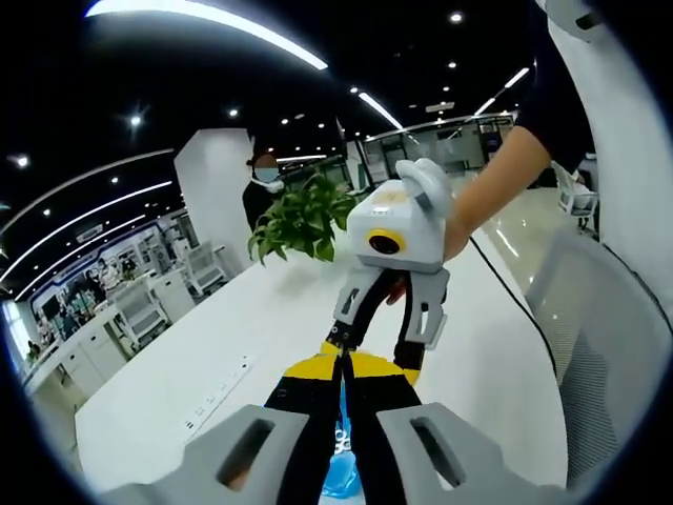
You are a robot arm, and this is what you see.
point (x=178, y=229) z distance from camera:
468.8 centimeters
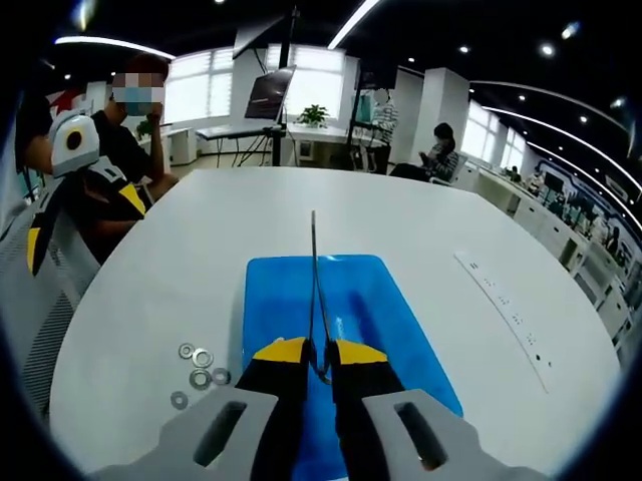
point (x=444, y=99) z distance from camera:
272.7 centimeters
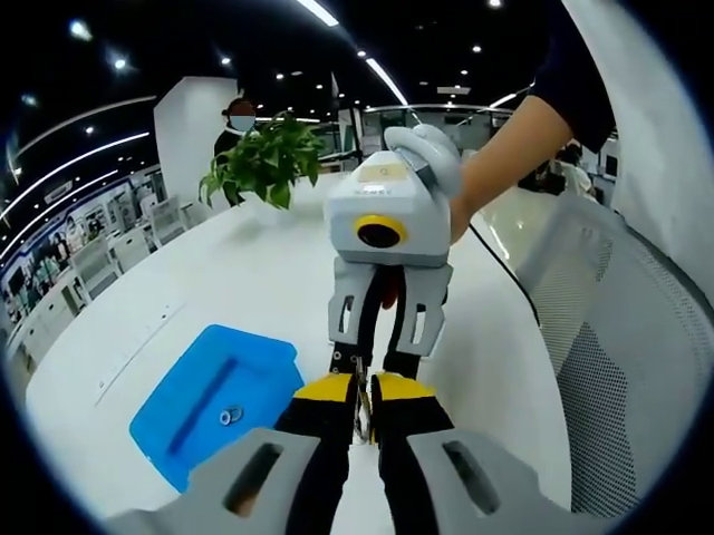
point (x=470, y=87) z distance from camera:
399.0 centimeters
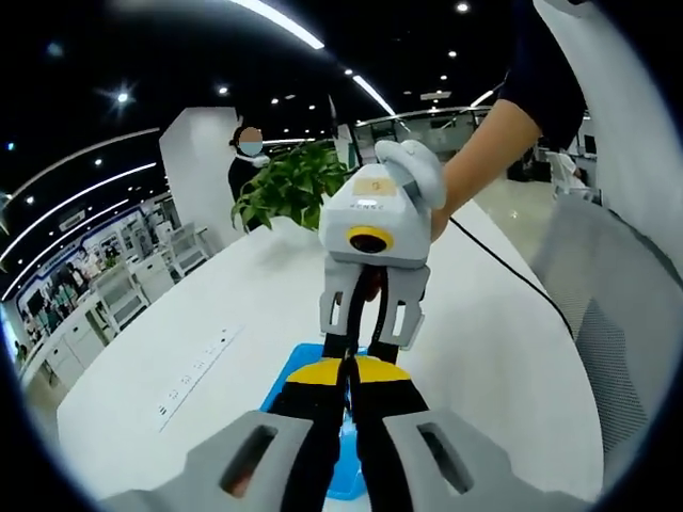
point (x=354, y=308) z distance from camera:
17.4 centimeters
